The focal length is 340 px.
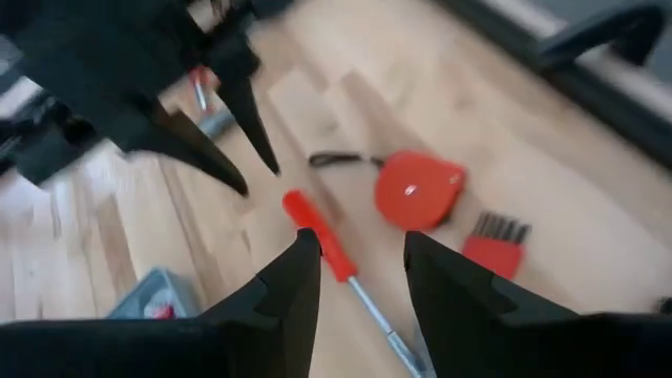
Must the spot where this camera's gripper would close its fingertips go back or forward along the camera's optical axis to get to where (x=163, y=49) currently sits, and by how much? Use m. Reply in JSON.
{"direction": "forward", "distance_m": 0.023}

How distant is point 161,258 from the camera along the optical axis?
34.7 cm

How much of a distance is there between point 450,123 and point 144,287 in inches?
12.21

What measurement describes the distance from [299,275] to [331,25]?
13.87 inches

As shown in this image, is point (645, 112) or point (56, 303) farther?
point (56, 303)

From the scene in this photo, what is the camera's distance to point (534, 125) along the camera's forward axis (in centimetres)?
25.5

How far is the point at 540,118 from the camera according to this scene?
10.02 inches

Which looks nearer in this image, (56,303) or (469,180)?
(469,180)

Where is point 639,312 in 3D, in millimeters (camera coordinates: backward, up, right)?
(-198, -72, 180)

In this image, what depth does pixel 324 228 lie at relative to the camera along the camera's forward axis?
28.4cm

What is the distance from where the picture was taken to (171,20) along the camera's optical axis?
12.4 cm

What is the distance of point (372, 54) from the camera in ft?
1.094

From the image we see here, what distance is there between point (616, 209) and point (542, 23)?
0.499 ft

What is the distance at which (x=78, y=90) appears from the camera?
0.412 feet

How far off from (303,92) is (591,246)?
0.272 m

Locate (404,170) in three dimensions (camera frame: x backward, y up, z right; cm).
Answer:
(-25.9, 1.4, 5.4)

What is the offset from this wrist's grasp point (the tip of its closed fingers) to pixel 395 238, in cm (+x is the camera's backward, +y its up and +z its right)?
(-15.6, -2.0, 3.8)

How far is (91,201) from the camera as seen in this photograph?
1.382ft

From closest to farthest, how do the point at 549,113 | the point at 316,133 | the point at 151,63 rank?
the point at 151,63 → the point at 549,113 → the point at 316,133

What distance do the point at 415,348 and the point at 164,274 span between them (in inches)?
8.73

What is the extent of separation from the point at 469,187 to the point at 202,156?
190 millimetres

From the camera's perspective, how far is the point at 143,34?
12.2cm

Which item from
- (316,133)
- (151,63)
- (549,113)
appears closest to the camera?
(151,63)

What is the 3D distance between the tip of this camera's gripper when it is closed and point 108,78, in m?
0.114

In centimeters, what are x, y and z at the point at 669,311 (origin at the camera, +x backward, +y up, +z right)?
(-18.5, -6.7, 18.4)

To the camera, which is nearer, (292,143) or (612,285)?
(612,285)

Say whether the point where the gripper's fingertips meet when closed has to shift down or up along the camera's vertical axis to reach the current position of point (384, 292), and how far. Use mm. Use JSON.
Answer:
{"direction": "down", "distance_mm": 58}
